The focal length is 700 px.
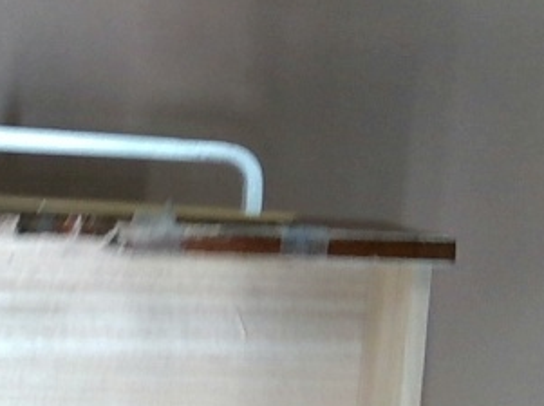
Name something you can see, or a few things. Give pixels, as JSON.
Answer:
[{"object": "handle", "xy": [73, 143]}]

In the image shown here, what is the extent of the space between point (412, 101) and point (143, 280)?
240 millimetres

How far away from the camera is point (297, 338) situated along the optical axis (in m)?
0.37

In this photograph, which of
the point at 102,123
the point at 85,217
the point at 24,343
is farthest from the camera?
the point at 102,123

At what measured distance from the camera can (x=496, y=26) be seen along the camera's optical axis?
496 millimetres

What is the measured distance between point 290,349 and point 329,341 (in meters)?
0.02

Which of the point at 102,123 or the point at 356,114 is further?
the point at 356,114

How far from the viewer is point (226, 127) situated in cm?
46.1

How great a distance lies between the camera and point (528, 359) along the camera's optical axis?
0.54 meters

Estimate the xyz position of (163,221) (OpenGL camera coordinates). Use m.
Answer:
(-0.045, -0.007, -0.284)

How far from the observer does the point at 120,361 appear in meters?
0.35

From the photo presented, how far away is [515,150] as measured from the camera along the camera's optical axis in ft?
1.68

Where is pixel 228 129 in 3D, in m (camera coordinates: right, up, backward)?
(-0.029, 0.049, -0.462)

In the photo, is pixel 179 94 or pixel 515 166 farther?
pixel 515 166

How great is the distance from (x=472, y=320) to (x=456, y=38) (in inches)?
7.89

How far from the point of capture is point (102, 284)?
0.34 m

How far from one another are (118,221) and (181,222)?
2.7 centimetres

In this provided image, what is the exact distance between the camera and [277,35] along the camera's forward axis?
0.46m
